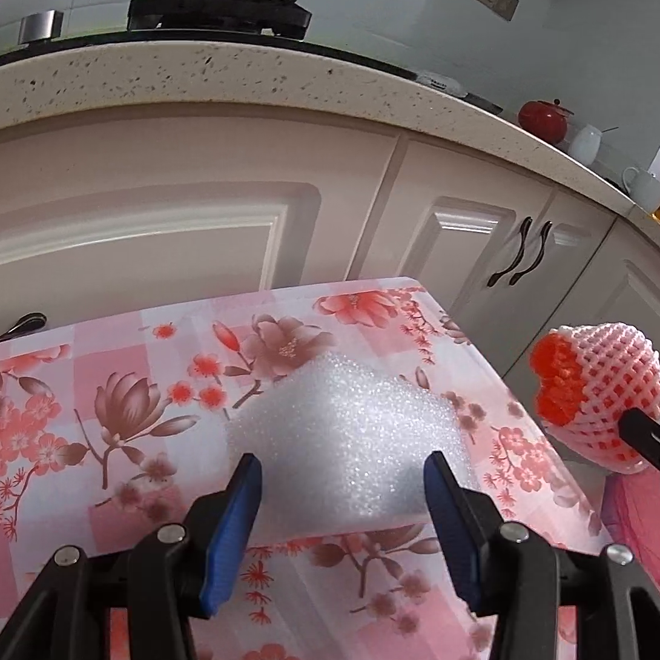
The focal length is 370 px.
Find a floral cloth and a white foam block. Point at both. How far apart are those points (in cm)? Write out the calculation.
Floral cloth: at (84, 435), depth ≈ 18.5 cm
White foam block: at (343, 437), depth ≈ 11.5 cm
Gap across the image ≈ 15.8 cm
Depth gap = 18.5 - 11.5 = 7.0 cm
Total distance = sqrt(gap across the image^2 + depth gap^2) = sqrt(15.8^2 + 7.0^2) = 17.3 cm
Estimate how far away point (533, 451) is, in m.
0.28
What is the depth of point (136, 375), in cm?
22.3
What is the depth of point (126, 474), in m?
0.18
